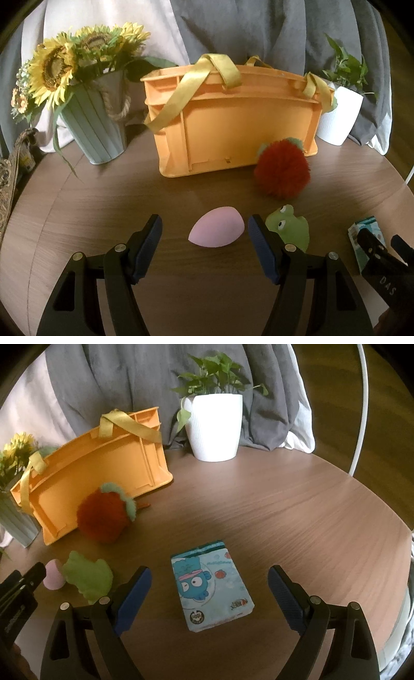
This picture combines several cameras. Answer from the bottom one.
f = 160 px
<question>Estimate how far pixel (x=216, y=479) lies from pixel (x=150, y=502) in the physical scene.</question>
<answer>12.4 centimeters</answer>
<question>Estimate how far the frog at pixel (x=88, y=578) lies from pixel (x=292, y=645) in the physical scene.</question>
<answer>20.6 centimeters</answer>
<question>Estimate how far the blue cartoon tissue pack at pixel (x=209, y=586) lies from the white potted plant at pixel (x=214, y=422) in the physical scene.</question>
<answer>28.8 centimeters</answer>
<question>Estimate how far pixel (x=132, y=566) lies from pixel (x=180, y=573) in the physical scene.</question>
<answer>7.4 centimeters</answer>
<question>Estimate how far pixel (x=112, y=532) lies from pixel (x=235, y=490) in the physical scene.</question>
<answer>19.3 centimeters</answer>
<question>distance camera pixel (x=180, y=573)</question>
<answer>12.6 centimeters</answer>
